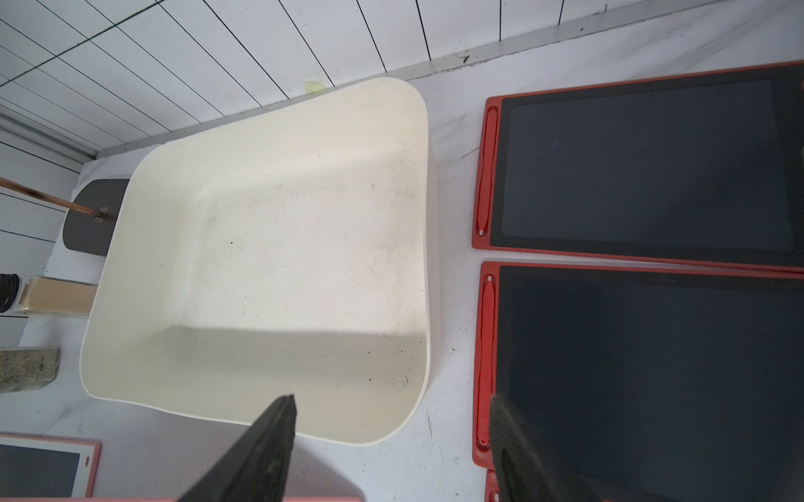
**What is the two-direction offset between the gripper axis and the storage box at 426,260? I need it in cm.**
2.1 cm to the right / 0.2 cm up.

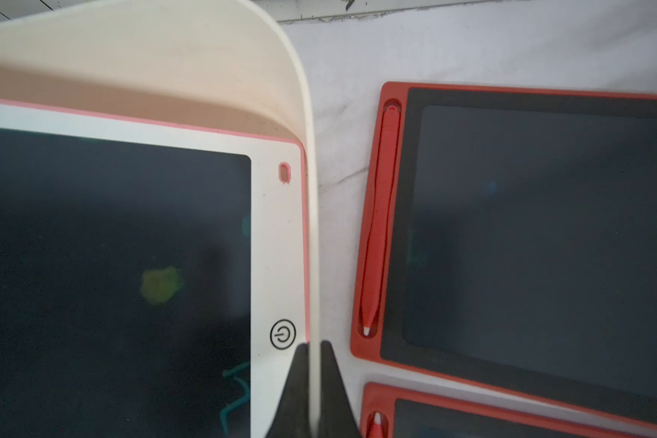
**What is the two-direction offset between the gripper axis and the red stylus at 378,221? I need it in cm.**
3.4 cm to the right / 2.3 cm up.

